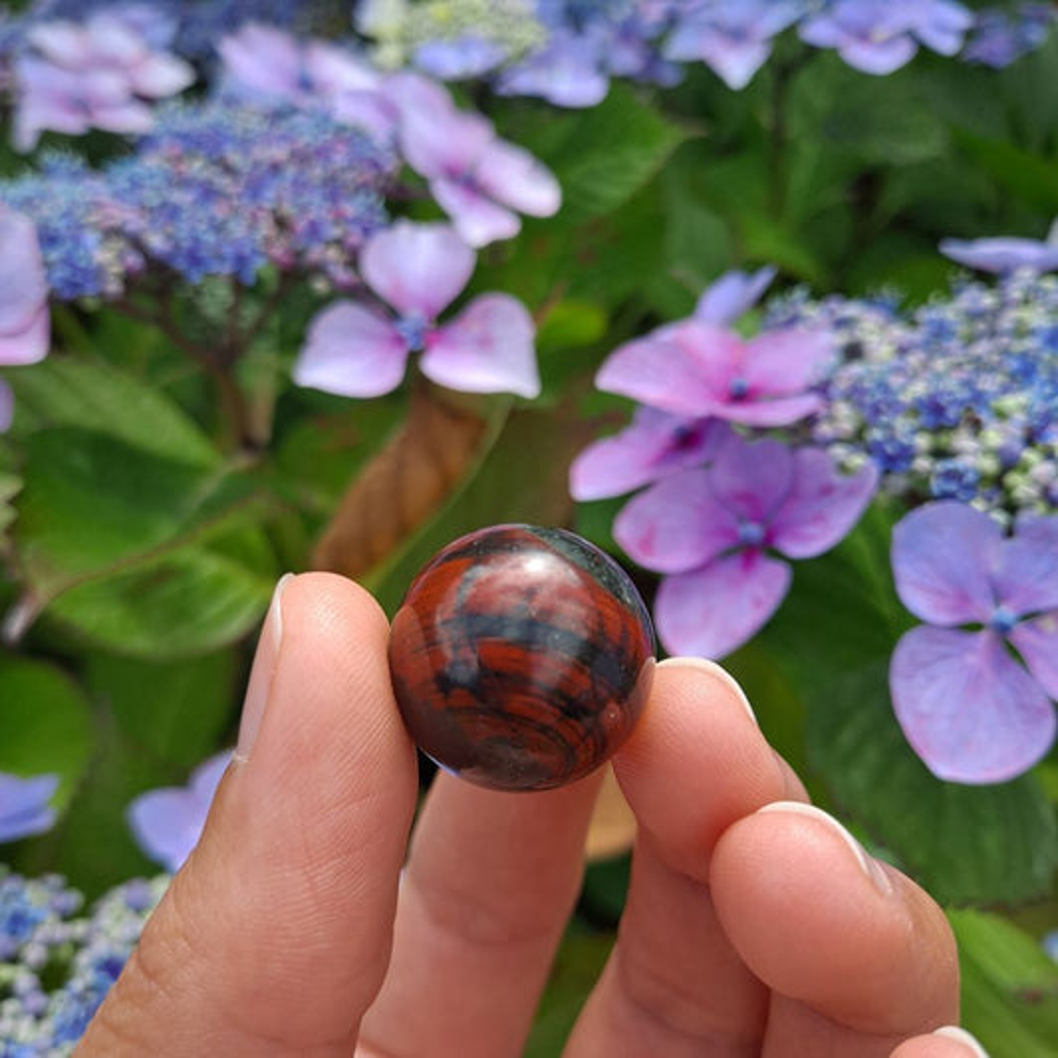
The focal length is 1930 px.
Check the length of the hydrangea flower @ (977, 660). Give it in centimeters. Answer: 3 cm, roughly.
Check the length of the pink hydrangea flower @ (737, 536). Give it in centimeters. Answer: 3 cm, roughly.
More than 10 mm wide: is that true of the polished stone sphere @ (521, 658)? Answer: yes
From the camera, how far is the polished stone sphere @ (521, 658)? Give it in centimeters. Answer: About 17 cm.
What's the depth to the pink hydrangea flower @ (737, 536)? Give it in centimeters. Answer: It's 24 cm away.
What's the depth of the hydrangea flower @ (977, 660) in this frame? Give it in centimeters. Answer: About 22 cm from the camera.
